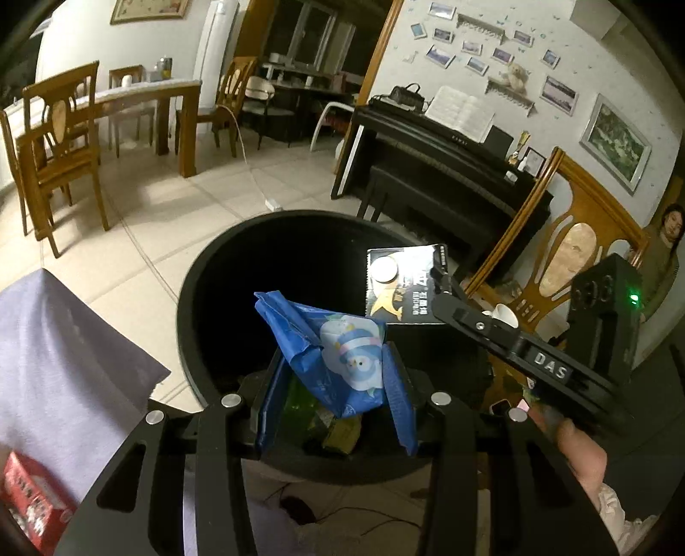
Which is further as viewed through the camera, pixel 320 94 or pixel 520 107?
pixel 320 94

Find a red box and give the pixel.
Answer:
(30, 500)

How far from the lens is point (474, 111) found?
1.17m

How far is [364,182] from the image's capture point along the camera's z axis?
1.90 m

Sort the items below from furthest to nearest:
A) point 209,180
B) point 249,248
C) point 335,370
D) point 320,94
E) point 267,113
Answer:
point 320,94 > point 267,113 > point 209,180 > point 249,248 > point 335,370

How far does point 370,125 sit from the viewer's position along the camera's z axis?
1.43 metres

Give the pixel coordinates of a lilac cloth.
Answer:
(64, 355)

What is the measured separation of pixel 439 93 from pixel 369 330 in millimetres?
1810

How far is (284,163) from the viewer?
219.8cm

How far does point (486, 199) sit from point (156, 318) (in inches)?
70.73

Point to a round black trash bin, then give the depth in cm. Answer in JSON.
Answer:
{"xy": [201, 273], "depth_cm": 18.1}

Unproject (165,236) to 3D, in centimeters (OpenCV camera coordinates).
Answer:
(-90.5, -26.3, 117.0)

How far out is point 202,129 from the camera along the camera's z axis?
7.724 ft

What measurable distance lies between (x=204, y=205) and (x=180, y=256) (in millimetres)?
495

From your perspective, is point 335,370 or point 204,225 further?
point 204,225

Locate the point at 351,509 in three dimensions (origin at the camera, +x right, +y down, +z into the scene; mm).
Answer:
(47, 701, 604)

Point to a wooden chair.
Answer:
[569,243]

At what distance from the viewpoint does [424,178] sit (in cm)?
149.9

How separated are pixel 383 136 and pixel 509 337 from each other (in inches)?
72.39

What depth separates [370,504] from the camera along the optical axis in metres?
0.63

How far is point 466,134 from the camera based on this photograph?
1229mm

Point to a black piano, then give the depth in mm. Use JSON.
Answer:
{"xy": [445, 162], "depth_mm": 1247}
